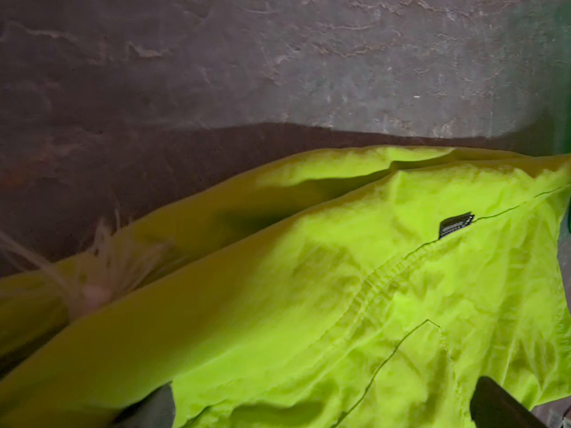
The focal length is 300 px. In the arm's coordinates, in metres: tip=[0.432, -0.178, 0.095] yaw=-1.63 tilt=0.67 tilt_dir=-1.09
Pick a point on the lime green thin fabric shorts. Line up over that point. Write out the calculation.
Lime green thin fabric shorts: pixel (328, 325)
Going straight down, the gripper lands at: (263, 339)
Error right in the picture ≈ 0.038 m
Error up in the picture ≈ -0.007 m (as if seen from straight overhead; perspective puts the point's pixel above the landing spot)
Picture right, in the arm's axes = (cos(yaw), sin(yaw)) = (cos(-1.63), sin(-1.63)) = (-0.059, -0.998)
Picture up, in the arm's axes = (-sin(yaw), cos(yaw)) = (0.998, -0.059)
Move = error right × picture right + error up × picture up = 0.038 × (-0.059, -0.998) + (-0.007) × (0.998, -0.059) = (-0.009, -0.038) m
Target = tip + move = (0.432, -0.178) + (-0.009, -0.038) = (0.423, -0.216) m
Length of the move = √((-0.009)² + (-0.038)²) = 0.039 m
Lined up to begin with (within 0.02 m)? 0.039 ≥ 0.02, so no
